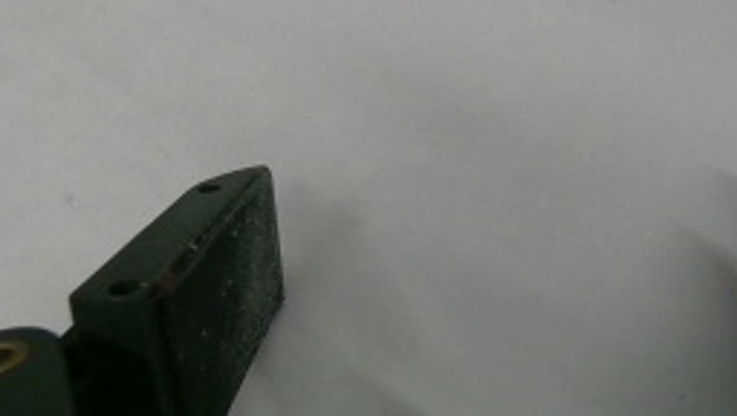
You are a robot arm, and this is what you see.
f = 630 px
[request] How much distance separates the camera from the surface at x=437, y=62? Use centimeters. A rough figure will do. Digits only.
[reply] 12
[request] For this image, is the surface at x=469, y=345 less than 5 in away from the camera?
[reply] Yes.
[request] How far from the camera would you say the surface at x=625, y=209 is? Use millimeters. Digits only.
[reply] 102
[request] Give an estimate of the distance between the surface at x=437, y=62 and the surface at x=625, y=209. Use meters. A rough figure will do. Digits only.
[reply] 0.05
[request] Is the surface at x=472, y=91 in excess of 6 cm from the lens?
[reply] Yes.
